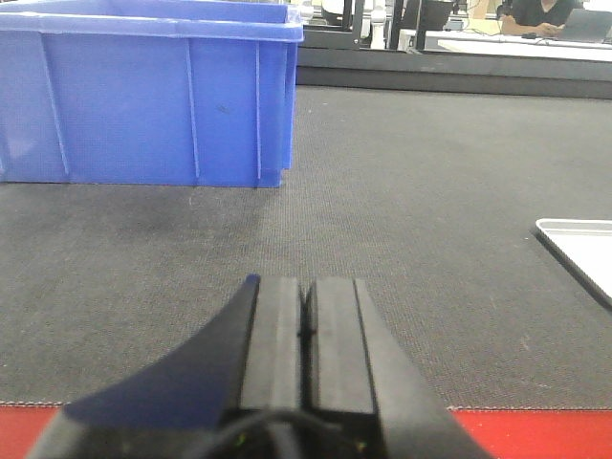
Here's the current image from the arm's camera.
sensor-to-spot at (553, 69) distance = 1.039 meters.
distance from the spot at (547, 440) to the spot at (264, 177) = 0.349 meters.
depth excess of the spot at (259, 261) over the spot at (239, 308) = 0.283 meters.
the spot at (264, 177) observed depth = 0.512 meters.
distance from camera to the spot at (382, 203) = 0.500 meters.
